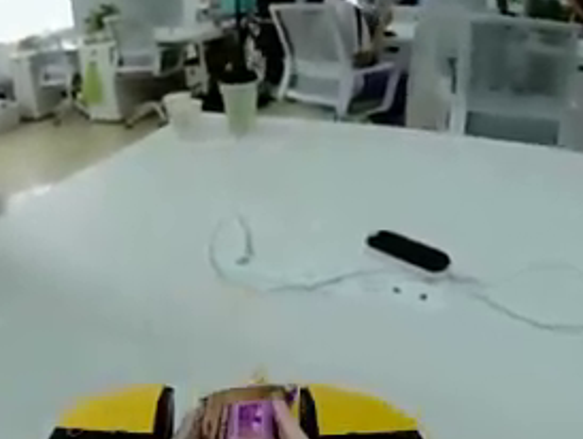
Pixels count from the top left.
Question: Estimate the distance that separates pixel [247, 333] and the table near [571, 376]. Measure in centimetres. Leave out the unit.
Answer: 34.3

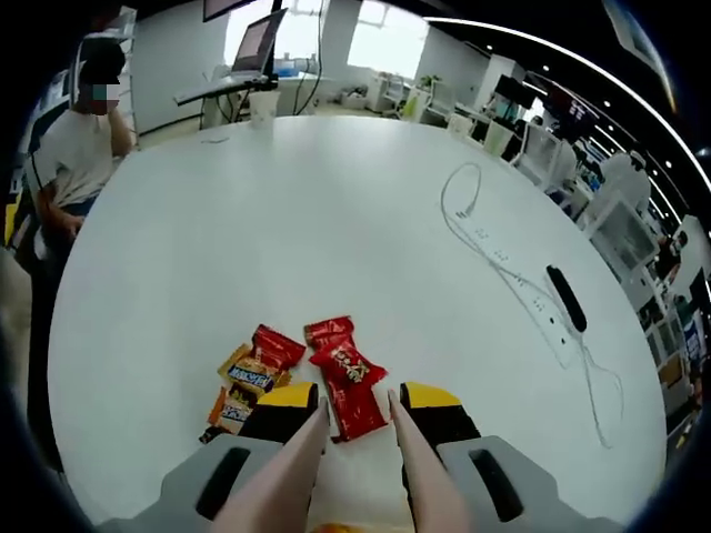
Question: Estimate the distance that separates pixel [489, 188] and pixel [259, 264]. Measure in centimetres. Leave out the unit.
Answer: 46.0

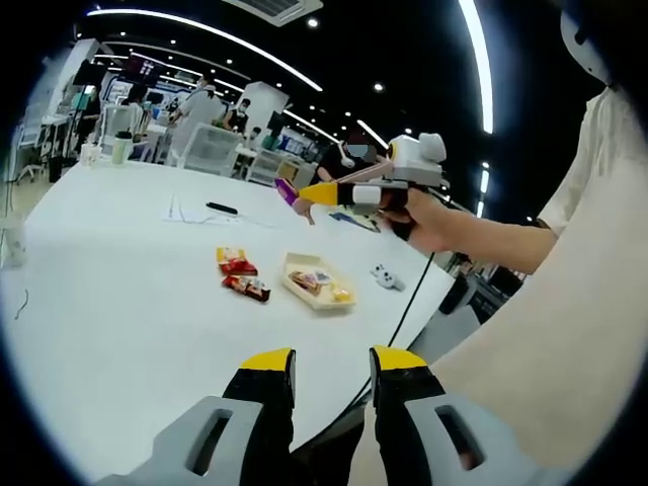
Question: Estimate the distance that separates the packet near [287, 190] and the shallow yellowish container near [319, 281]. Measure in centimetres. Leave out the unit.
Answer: 30.9

